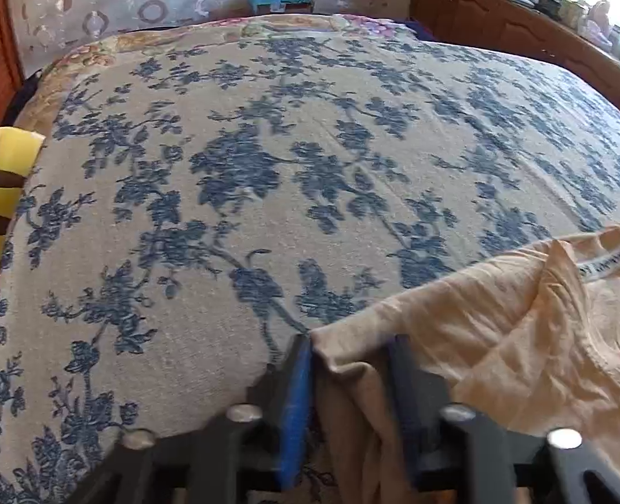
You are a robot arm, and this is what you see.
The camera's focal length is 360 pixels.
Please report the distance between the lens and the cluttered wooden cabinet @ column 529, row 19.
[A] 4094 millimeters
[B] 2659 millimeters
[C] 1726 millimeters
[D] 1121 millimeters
[D] 1121 millimeters
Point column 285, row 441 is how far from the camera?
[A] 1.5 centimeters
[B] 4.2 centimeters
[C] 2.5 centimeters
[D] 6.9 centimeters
[D] 6.9 centimeters
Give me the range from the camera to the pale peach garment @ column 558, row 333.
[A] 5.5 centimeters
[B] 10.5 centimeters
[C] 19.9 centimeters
[B] 10.5 centimeters
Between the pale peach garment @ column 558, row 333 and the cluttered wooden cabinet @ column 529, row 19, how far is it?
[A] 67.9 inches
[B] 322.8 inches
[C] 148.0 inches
[A] 67.9 inches
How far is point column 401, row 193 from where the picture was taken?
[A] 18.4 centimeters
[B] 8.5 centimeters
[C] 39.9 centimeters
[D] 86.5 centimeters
[A] 18.4 centimeters
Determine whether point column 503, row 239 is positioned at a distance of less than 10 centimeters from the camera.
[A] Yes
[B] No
[B] No
